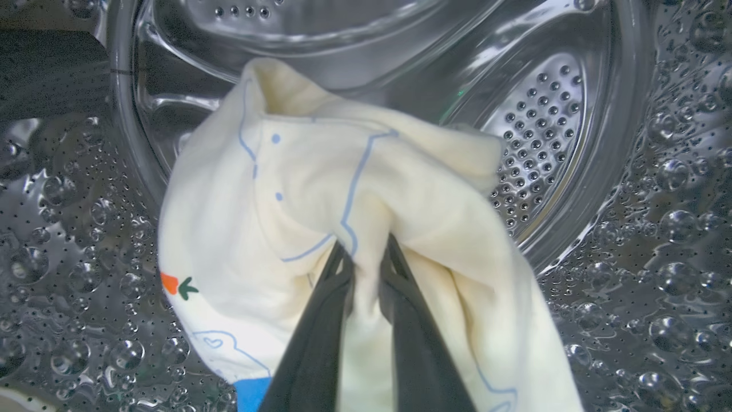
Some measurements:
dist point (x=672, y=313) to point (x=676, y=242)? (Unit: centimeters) ~7.8 centimeters.
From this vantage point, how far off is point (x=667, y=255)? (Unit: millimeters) ~285 millimeters.
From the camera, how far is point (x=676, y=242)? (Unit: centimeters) ~28.5 centimeters.
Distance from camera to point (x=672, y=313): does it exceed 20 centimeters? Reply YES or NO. YES.
